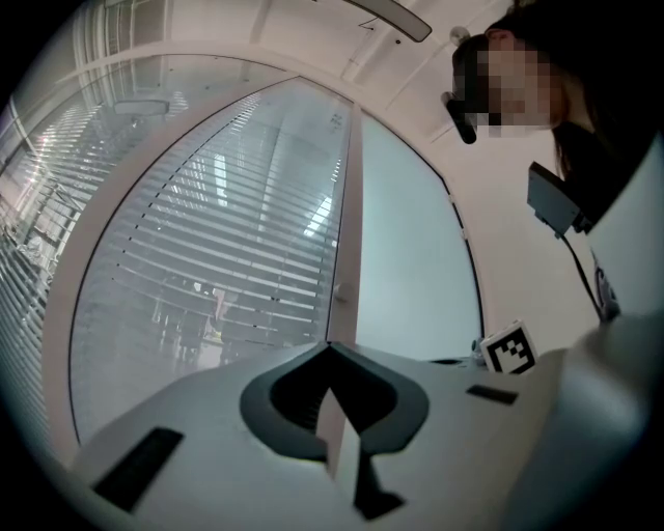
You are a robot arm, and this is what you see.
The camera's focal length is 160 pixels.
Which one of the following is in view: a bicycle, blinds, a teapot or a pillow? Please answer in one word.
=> Blinds
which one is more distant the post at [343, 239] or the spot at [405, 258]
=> spot at [405, 258]
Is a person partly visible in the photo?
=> Yes, a person is partly visible at the upper right.
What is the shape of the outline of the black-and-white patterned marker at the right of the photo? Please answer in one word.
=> Square
